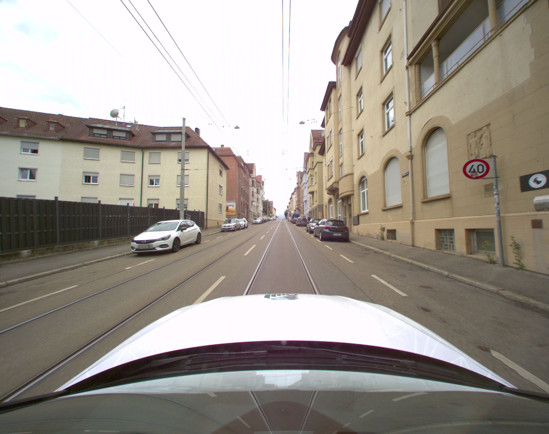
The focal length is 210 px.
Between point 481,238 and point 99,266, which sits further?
point 99,266

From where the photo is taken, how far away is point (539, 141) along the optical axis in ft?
15.7

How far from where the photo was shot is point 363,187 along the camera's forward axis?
53.5ft

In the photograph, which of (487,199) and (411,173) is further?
(411,173)

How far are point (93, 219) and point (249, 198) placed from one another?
4934 centimetres

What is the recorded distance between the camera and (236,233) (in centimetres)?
1956

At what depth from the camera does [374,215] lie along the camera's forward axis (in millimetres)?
13343

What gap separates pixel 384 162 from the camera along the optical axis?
39.5 ft

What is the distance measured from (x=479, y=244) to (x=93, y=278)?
11.1 m

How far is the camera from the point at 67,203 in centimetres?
866

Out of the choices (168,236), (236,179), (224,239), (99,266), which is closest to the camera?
(99,266)

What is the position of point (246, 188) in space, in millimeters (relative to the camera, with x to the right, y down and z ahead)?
(-8007, -6710, 51232)

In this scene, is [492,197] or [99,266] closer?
[492,197]

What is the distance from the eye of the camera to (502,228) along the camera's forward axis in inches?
217

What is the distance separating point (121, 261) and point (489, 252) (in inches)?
481

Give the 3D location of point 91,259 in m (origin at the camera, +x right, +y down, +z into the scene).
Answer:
(-7.04, 1.63, 7.73)

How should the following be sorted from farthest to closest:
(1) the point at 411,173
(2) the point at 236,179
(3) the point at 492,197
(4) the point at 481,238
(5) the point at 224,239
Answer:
1. (2) the point at 236,179
2. (5) the point at 224,239
3. (1) the point at 411,173
4. (4) the point at 481,238
5. (3) the point at 492,197

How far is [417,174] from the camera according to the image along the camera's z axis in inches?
357

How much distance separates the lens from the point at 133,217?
12617 mm

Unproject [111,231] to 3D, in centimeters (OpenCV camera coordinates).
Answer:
(-882, 82, 1085)

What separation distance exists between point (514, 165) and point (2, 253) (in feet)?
36.9

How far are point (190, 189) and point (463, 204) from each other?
2428 cm

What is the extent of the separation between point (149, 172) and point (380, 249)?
2611cm
